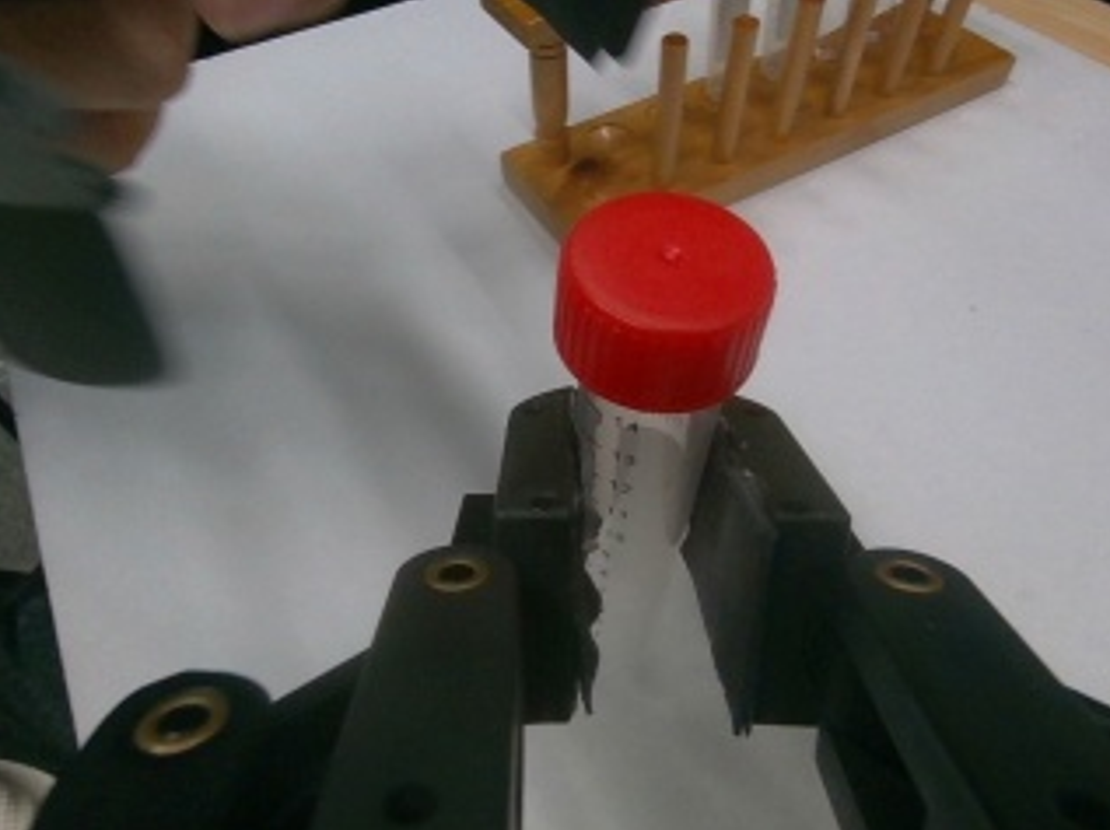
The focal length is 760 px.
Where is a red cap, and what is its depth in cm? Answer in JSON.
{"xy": [663, 260], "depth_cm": 5.9}
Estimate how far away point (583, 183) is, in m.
0.31
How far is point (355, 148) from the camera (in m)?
0.36
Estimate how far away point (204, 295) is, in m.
0.30
